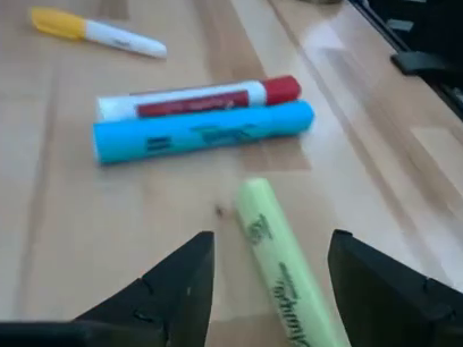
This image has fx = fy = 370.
### Suppose the robot is aiming for the red-capped marker near column 199, row 98 but is positioned above the yellow-green highlighter near column 280, row 279 by mistake. To fix this, should it move left or right?
(a) left
(b) right
a

### Is pulling the small yellow-capped white marker near column 98, row 28 to the right in the photo a way to move it away from the yellow-green highlighter near column 280, row 279?
(a) yes
(b) no
b

### If the small yellow-capped white marker near column 98, row 28 were moved across to the opposite side of the gripper, which way would it go in the image, left or right?
(a) right
(b) left
a

